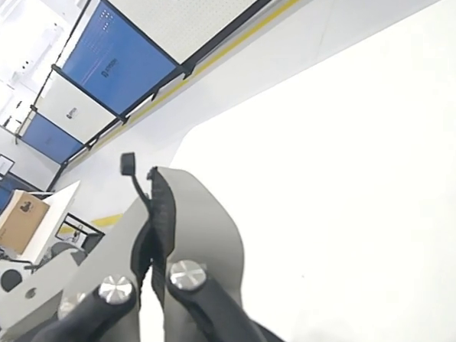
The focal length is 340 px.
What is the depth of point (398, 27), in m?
0.378
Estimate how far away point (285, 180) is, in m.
0.391
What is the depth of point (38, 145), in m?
4.940
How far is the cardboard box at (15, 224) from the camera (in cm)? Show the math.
Real size ≈ 29.9 cm
Edges: (3, 247), (32, 195)
Size in the image = √((32 - 3)² + (247 - 195)²) = 60 px
Depth = focal length · real size / size in the image = 340 · 29.9 / 60 = 169.4 cm
